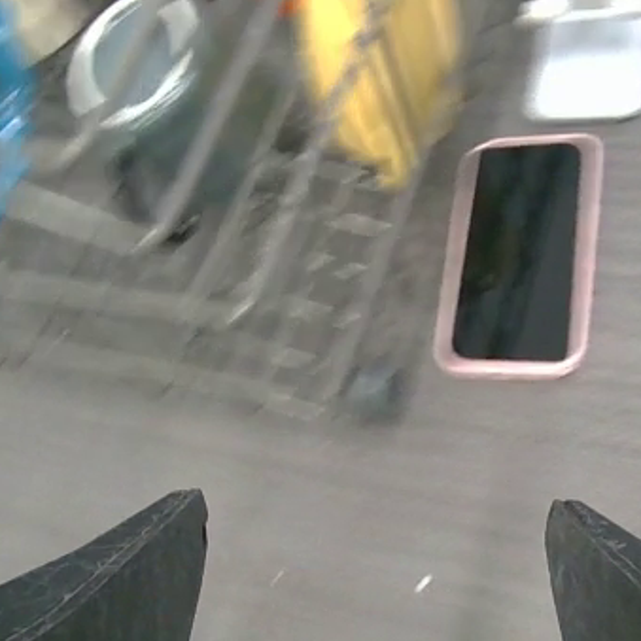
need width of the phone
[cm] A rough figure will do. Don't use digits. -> eight centimetres
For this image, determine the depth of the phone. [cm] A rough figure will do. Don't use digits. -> forty-two centimetres
